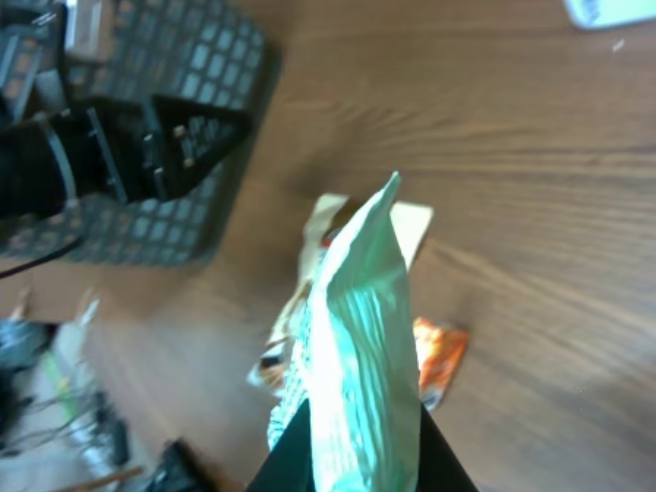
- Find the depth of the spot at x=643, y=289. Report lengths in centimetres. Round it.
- 31cm
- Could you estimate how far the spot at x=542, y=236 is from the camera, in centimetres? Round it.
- 37cm
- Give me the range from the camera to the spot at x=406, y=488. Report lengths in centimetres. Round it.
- 7cm
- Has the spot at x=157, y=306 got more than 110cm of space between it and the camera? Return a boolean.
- false
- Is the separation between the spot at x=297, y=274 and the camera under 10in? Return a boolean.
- false
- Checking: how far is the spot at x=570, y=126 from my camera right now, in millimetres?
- 368mm
